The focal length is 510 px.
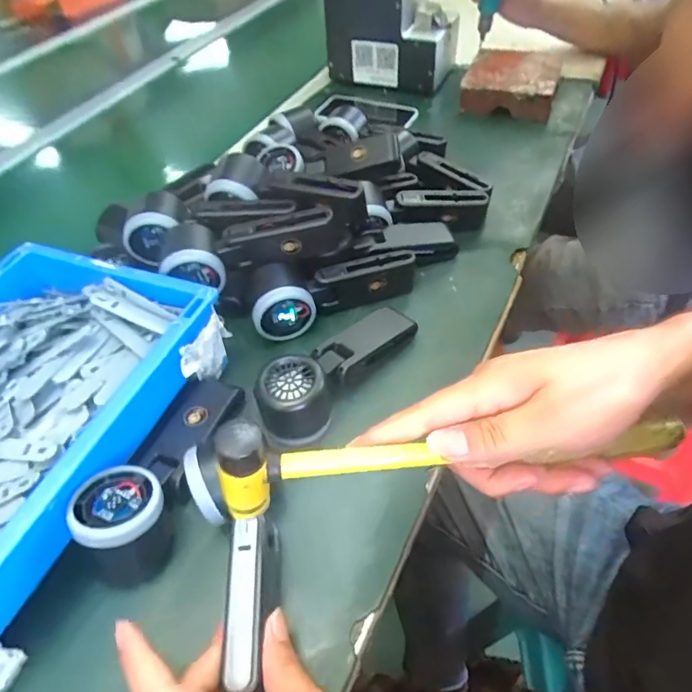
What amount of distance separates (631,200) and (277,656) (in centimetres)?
78.6

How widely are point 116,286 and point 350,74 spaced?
2.151 ft

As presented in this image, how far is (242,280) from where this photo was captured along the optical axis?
1.639 ft

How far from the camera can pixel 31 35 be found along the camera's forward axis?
131.6cm

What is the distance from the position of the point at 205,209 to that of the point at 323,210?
0.12m

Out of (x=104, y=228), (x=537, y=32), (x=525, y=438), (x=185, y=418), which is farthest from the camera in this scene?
(x=537, y=32)

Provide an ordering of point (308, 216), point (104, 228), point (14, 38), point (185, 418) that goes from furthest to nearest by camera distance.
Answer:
point (14, 38)
point (104, 228)
point (308, 216)
point (185, 418)

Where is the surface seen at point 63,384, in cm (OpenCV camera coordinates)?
(-21.4, 2.9, 39.0)

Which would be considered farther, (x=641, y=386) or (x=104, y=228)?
(x=104, y=228)

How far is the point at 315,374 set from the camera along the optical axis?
40.1 cm

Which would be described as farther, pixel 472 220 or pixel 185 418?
pixel 472 220

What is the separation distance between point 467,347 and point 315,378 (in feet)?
0.56

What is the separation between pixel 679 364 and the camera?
28.3cm

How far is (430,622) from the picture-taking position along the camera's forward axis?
0.69 metres

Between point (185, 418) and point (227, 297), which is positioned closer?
point (185, 418)

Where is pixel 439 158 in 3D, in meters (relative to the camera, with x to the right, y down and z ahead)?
(0.116, -0.233, 0.637)

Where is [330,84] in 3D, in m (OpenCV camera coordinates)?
(-0.028, -0.451, 0.886)

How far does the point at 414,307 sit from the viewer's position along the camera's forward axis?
52.0 cm

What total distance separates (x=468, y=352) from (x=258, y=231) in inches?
8.87

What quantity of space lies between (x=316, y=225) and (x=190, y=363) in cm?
16.7

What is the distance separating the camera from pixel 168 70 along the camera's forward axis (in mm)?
1128

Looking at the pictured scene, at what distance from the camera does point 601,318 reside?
78.0cm

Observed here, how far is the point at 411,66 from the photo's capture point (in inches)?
33.09
